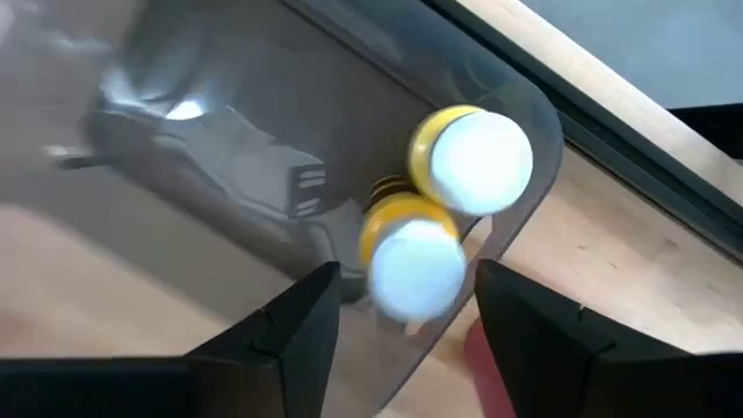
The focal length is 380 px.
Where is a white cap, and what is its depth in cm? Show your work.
Pixel: (481, 155)
Endpoints: (468, 212), (493, 113)
Size in the image = √((493 - 468)² + (212 - 113)²) = 102 px
Real size ≈ 2.8 cm
Depth = focal length × real size / size in the image = 380 × 2.8 / 102 = 10.4 cm
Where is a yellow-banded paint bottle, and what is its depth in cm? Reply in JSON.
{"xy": [413, 260], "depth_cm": 10.5}
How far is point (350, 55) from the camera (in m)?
0.194
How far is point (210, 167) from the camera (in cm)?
20.5
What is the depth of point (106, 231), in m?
0.211
